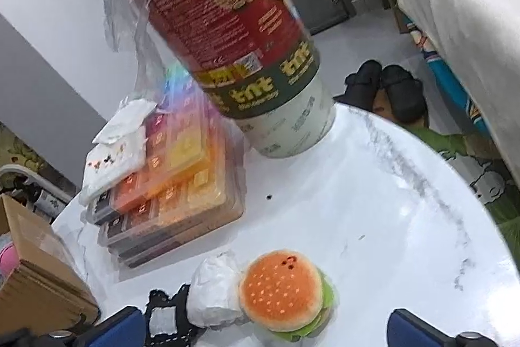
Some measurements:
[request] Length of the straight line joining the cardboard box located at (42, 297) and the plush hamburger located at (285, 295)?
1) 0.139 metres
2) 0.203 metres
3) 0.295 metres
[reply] 2
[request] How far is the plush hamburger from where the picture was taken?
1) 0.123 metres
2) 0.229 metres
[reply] 2
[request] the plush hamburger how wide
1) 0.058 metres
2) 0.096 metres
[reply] 1
